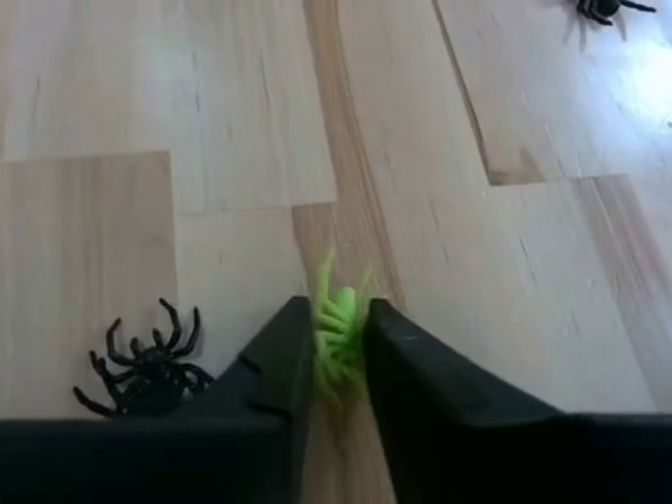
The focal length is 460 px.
How far off is point (361, 317) from whoever took this picture? (in mm) It's roughly 108 mm from the lens.
Is the camera more than 200 mm away from point (399, 91)? (Y/N) N
For this image, determine the depth of point (478, 389). (in mm) Depth: 68 mm.
What is the depth value of point (172, 354)? (in mm) 98 mm, roughly.
Give an estimate of the distance between point (307, 444) and point (478, 389). (in mm) 46 mm
So how far away from us is point (228, 90) in this picture? (in mm) Around 122 mm.
Quick one: depth of point (307, 444)? (in mm) 98 mm from the camera.
